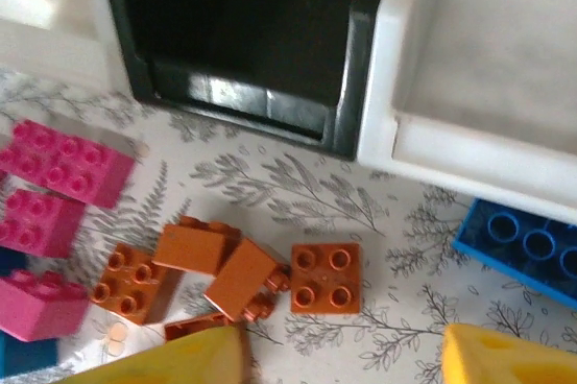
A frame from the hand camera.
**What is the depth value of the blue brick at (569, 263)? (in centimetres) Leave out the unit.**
17.0

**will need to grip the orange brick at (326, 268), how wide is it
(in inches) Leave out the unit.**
1.2

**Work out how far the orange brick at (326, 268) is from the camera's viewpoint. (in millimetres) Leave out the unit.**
184

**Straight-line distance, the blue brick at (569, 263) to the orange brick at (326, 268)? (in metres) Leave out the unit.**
0.104

